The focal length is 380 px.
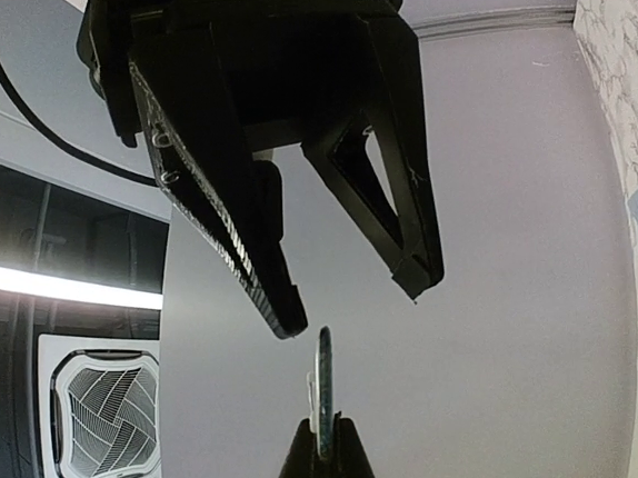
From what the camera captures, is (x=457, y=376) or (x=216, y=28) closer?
(x=216, y=28)

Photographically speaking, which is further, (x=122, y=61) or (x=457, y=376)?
(x=457, y=376)

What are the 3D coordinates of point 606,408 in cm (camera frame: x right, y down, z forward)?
(43.9, 25.9, 41.6)

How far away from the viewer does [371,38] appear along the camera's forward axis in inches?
3.72

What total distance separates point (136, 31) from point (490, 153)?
62.0 centimetres

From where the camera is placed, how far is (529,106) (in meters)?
0.57

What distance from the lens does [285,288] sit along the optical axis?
8.4cm

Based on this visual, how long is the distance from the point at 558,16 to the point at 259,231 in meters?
0.81

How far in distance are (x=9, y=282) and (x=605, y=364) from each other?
182.5 centimetres

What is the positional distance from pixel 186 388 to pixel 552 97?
0.95 metres

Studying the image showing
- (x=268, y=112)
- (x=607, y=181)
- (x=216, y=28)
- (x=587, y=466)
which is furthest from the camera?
(x=607, y=181)

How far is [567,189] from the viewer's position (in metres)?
0.52

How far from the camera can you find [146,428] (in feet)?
5.68

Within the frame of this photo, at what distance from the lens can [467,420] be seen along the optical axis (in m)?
0.51

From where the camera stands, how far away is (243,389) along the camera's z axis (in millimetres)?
692

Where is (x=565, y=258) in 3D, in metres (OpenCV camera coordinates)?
(0.384, 0.030, 0.500)

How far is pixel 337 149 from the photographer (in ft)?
0.43

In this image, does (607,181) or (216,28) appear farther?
(607,181)

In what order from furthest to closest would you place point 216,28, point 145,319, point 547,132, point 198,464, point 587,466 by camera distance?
point 145,319 → point 198,464 → point 547,132 → point 587,466 → point 216,28

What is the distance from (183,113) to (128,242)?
2437 millimetres

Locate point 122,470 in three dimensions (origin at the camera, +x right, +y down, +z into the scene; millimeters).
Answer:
(-999, 1172, 1476)

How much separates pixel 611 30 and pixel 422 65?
38.5 centimetres

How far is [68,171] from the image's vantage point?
1393 millimetres
